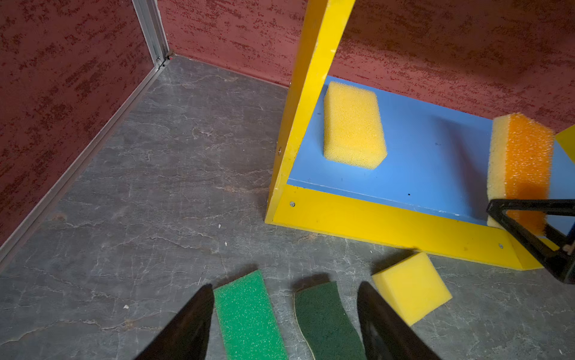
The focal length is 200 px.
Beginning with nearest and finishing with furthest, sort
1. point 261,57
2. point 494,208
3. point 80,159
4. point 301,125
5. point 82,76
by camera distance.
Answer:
1. point 301,125
2. point 494,208
3. point 82,76
4. point 80,159
5. point 261,57

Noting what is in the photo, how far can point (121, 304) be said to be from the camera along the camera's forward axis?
25.8 cm

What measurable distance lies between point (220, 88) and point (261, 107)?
10.8 cm

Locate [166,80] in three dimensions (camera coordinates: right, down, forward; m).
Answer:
(-0.269, -0.208, 0.459)

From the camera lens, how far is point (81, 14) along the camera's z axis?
0.334m

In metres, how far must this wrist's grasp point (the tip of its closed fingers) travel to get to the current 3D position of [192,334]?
0.040

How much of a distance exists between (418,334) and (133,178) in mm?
509

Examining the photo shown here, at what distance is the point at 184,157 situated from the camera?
1.230 ft

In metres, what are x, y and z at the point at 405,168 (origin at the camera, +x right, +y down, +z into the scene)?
(0.159, -0.012, 0.267)

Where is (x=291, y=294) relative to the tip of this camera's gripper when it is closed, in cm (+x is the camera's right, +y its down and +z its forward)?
(0.9, 11.0, 20.5)

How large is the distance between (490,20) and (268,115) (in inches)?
17.72

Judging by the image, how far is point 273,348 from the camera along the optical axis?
0.817 feet

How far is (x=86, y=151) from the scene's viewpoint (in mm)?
392

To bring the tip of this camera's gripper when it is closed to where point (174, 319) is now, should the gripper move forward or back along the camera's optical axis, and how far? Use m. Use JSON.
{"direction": "back", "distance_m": 0.023}

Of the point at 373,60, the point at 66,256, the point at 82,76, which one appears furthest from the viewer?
the point at 373,60

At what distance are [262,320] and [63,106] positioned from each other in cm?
45.3

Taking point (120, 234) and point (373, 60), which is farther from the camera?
point (373, 60)

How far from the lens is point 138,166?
0.349 m

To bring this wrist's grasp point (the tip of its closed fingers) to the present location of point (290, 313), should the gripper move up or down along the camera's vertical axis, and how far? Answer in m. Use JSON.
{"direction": "down", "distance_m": 0.129}

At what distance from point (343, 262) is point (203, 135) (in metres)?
0.343

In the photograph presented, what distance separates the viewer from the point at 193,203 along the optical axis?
1.104 feet

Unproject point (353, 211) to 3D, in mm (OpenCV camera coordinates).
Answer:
(125, 57, 372)

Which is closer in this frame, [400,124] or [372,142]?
[372,142]

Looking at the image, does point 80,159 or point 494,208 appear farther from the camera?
point 80,159

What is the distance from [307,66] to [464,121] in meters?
0.362

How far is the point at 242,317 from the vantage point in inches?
10.14

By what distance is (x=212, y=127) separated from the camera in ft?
1.377
